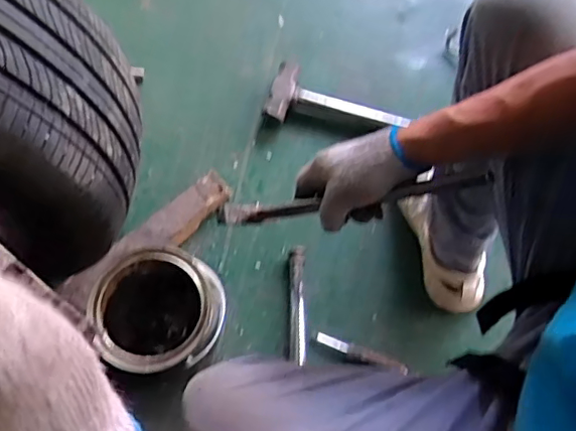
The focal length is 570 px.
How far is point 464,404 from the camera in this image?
1.721 feet

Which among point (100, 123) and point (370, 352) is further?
point (370, 352)

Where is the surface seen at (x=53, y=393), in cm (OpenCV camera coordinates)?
(-6.0, 4.5, 14.5)

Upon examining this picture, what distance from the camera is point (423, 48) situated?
1.049m

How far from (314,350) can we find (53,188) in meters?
0.468

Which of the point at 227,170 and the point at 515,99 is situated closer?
the point at 515,99

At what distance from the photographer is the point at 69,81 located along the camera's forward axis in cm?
51.8

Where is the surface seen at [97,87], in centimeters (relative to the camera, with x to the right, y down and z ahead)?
(-18.7, -12.6, 55.6)

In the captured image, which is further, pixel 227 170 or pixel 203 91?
pixel 203 91

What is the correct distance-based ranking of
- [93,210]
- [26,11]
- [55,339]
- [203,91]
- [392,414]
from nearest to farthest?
[55,339] → [26,11] → [392,414] → [93,210] → [203,91]

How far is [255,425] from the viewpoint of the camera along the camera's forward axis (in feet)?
1.845

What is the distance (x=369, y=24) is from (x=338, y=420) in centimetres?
77.9

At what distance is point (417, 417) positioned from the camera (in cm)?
53.0

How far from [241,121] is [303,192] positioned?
1.490 ft

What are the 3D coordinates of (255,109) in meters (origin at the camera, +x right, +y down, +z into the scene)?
(-0.060, -0.193, 1.030)

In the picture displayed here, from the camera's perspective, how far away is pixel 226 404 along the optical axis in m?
0.594

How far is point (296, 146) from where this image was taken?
0.984m

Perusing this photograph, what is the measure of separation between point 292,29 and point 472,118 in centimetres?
64.0

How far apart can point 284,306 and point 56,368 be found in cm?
73.9

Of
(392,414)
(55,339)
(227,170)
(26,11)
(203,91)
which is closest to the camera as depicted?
(55,339)

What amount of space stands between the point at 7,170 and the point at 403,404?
0.420m

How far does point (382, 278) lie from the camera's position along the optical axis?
0.902 m

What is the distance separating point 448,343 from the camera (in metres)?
0.848
